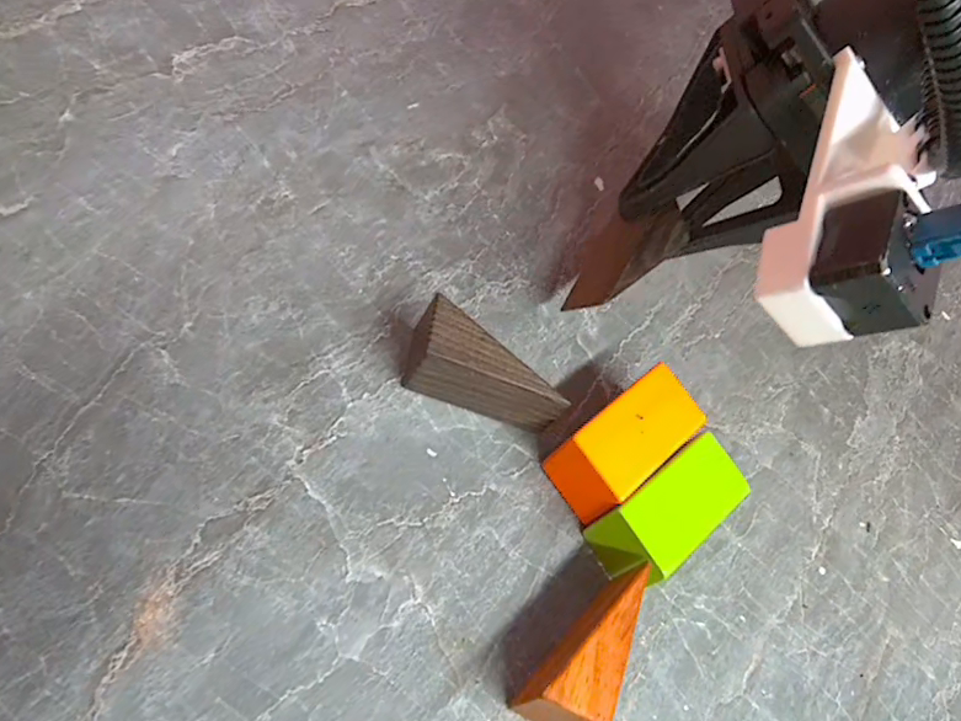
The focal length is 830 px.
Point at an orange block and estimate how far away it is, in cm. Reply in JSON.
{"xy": [653, 418], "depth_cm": 33.0}
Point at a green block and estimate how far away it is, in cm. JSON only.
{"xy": [694, 491], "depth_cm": 32.4}
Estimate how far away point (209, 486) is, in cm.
27.8
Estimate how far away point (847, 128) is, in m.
0.272
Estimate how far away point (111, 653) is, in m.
0.247
